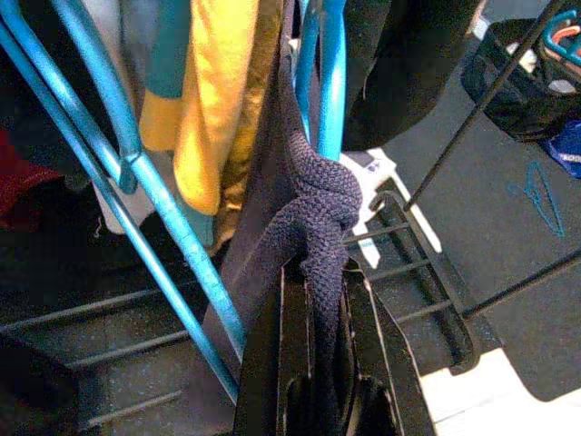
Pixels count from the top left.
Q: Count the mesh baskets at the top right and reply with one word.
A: One
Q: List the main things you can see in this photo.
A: Clothes, blue hangers, metal rack, gripper, dark basket
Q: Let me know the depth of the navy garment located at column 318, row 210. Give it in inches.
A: Approximately 3.5 inches.
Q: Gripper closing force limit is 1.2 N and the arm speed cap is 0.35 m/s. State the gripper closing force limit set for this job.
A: 1.2 N
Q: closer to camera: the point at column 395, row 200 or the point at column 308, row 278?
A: Looks like the point at column 308, row 278.
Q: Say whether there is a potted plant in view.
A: No, there is no potted plant in view.
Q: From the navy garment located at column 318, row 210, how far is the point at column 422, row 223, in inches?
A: roughly 41.8 inches
